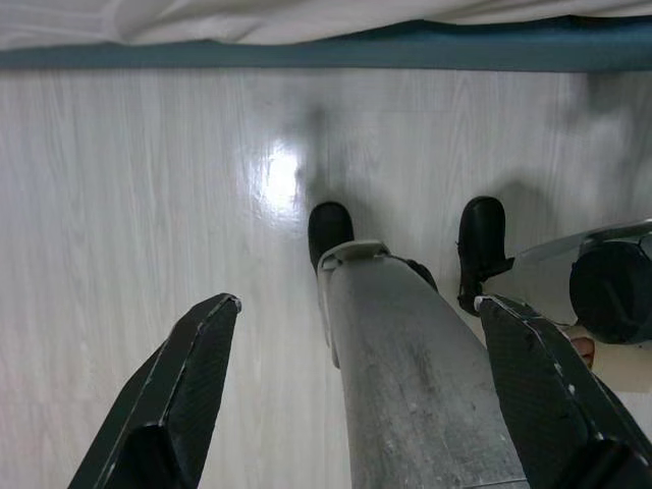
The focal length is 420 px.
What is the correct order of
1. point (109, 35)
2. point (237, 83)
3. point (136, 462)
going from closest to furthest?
point (136, 462) → point (109, 35) → point (237, 83)

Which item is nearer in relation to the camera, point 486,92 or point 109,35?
point 109,35

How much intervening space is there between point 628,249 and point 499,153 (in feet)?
1.18

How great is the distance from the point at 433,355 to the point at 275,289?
1.755ft

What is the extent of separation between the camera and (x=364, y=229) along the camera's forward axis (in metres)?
0.66

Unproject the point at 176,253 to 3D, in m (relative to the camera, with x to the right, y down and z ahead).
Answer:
(-0.244, 0.014, 0.660)

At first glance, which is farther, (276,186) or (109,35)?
(276,186)

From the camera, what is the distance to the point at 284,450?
2.418 feet

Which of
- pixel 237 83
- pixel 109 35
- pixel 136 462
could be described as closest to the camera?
pixel 136 462

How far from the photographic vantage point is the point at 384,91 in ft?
2.02

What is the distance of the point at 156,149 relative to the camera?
62.6 cm

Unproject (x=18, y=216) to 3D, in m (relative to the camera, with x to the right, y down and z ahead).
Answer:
(-0.485, -0.043, 0.640)

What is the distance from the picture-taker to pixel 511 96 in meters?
0.62

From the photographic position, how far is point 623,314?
0.30m

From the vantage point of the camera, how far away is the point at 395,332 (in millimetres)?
182

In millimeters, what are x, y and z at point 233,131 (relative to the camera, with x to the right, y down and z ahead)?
(-145, -170, 626)

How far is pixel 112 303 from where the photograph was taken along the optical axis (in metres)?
0.67

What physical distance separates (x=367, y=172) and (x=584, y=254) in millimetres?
352

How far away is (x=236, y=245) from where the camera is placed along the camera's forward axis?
0.66 metres

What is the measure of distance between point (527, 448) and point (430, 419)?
0.05m

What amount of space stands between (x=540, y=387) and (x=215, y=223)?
617 mm

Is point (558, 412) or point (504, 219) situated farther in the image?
point (504, 219)

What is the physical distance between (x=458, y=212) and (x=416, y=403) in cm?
55.3
